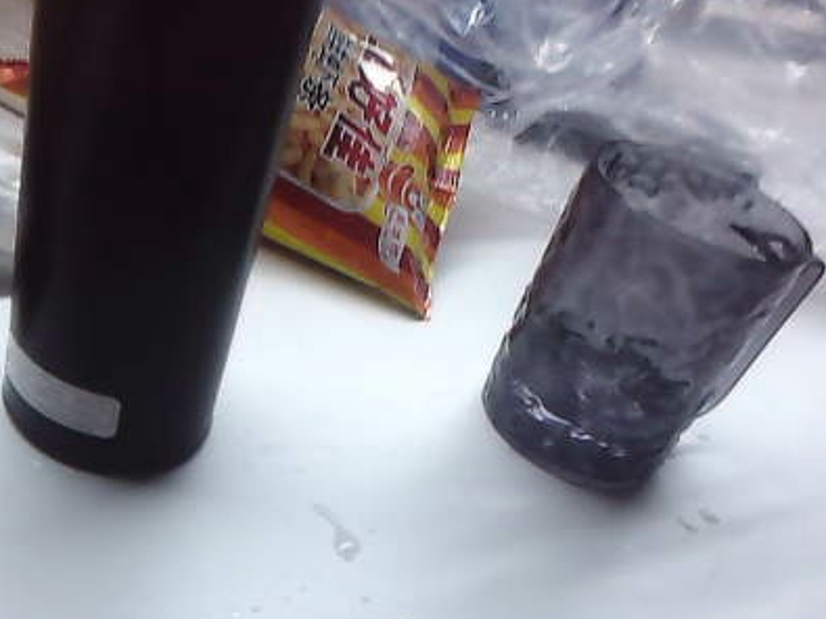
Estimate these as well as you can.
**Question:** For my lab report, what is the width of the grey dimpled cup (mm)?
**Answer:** Approximately 82 millimeters.

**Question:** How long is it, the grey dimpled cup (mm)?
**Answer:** It's 125 millimeters long.

